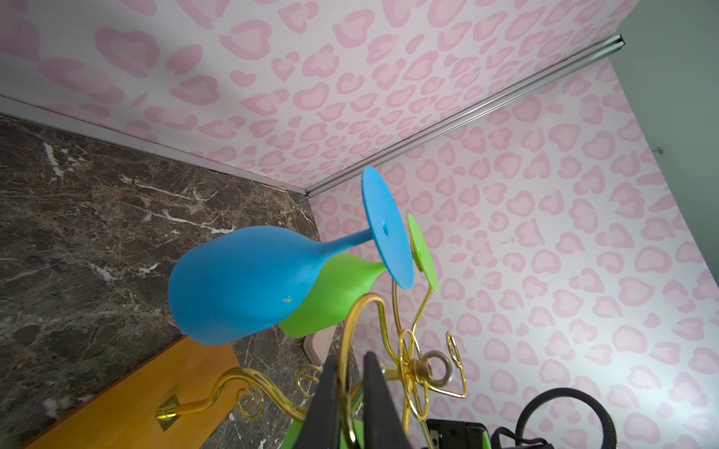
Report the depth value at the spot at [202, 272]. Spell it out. Six inches.
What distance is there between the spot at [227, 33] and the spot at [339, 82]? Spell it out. Eight inches.
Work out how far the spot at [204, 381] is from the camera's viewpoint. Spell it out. Fourteen inches.
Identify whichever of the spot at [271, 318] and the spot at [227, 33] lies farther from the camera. The spot at [227, 33].
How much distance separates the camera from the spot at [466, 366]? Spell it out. Thirty-one inches.
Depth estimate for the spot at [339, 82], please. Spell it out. Nineteen inches.
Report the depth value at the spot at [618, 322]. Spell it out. Twenty-six inches.
